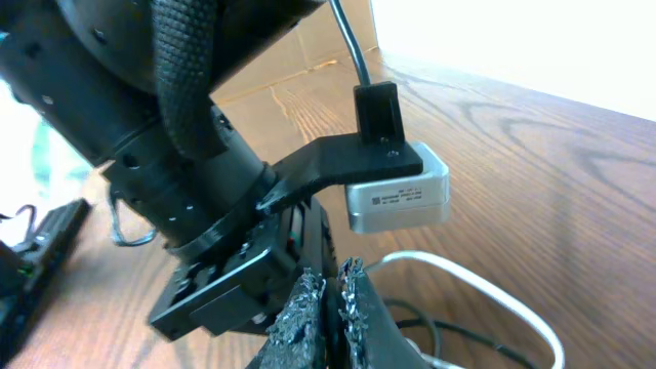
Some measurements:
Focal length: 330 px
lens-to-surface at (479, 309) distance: 24.6 centimeters
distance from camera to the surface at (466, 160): 40.2 centimeters
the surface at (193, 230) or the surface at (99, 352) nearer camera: the surface at (193, 230)
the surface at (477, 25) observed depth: 57.3 centimeters
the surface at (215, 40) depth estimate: 8.3 centimeters
